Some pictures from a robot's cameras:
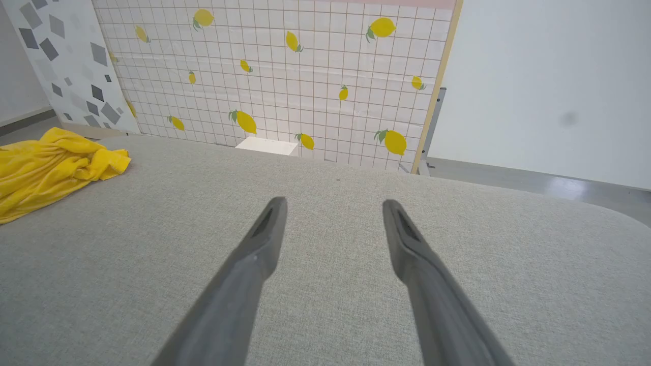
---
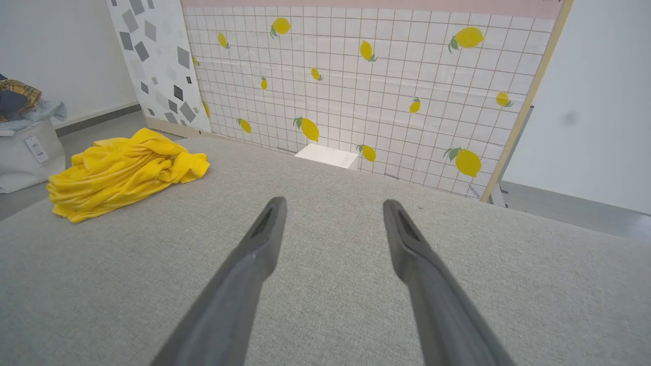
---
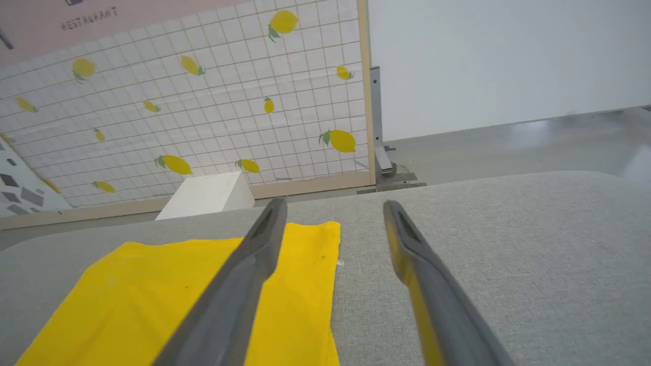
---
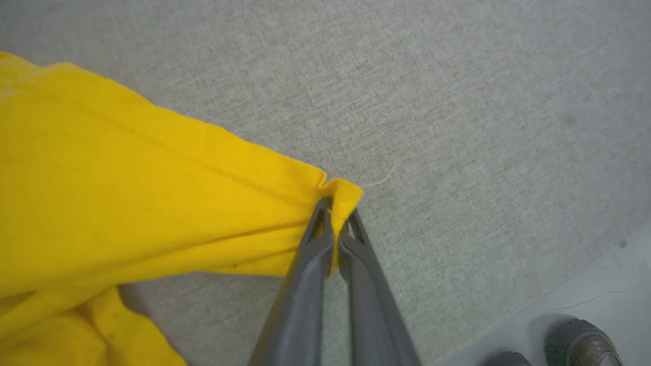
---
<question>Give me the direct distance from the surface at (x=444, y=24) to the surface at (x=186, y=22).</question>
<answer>0.142 m</answer>
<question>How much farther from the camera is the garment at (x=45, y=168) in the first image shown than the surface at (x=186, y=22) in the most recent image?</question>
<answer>0.189 m</answer>
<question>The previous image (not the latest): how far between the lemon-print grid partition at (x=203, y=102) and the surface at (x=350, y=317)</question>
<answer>0.758 m</answer>
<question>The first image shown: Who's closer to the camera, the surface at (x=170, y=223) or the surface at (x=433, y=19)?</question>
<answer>the surface at (x=170, y=223)</answer>
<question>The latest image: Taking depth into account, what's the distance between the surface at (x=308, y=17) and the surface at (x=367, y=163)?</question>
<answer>0.086 m</answer>
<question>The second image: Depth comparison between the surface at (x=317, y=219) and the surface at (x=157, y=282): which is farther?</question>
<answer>the surface at (x=317, y=219)</answer>
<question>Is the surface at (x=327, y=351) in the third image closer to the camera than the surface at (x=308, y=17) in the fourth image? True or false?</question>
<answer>false</answer>
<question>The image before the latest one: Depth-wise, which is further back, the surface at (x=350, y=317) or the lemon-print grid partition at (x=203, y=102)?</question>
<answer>the lemon-print grid partition at (x=203, y=102)</answer>
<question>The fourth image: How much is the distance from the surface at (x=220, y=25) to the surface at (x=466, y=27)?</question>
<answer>0.136 m</answer>
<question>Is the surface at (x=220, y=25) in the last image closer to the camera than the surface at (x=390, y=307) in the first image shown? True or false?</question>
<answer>true</answer>
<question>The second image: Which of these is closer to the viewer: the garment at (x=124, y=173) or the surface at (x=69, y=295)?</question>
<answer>the surface at (x=69, y=295)</answer>
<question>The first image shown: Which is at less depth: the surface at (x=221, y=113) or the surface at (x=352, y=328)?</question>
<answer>the surface at (x=352, y=328)</answer>
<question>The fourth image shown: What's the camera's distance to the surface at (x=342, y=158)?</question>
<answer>0.131 m</answer>
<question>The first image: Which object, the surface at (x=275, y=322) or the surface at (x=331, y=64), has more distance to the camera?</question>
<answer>the surface at (x=331, y=64)</answer>
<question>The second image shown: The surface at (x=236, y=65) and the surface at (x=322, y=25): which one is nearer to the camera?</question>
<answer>the surface at (x=322, y=25)</answer>
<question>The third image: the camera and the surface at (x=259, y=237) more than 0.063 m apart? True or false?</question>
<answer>true</answer>
